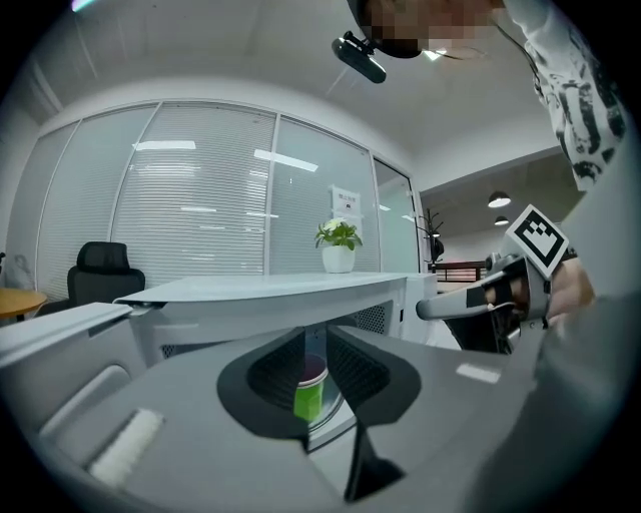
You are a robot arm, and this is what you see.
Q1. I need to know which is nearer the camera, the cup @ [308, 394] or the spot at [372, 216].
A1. The cup @ [308, 394]

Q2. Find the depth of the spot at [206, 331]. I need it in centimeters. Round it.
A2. About 9 centimeters

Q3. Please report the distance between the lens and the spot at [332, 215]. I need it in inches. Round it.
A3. About 49 inches

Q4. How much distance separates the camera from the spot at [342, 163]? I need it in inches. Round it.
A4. About 53 inches

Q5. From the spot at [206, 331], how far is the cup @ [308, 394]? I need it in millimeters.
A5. About 148 millimeters

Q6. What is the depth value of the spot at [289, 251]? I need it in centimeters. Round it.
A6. About 104 centimeters

